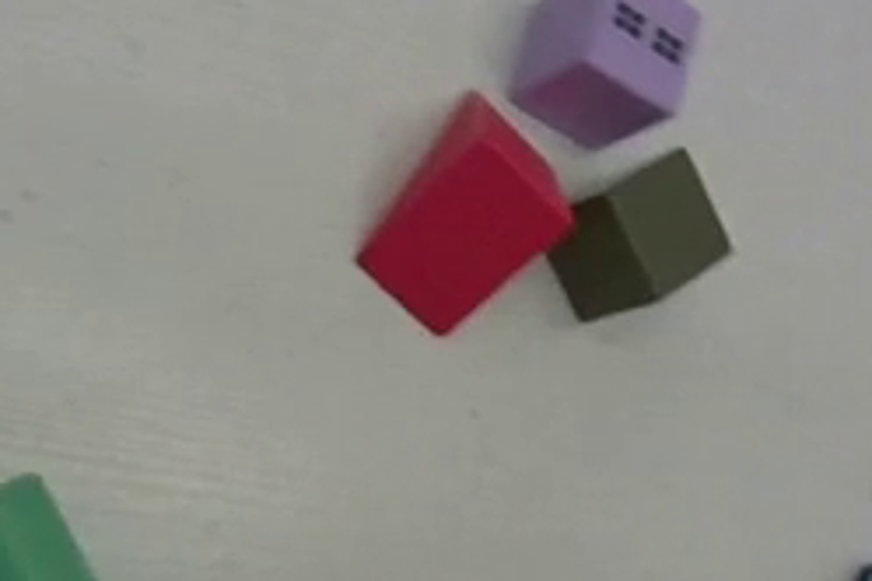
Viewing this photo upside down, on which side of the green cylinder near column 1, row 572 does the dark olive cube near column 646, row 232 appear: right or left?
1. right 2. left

2

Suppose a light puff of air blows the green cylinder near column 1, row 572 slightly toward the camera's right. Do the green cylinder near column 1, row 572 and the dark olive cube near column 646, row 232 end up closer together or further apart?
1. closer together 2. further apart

1

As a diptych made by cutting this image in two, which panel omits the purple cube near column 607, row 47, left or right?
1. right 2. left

2

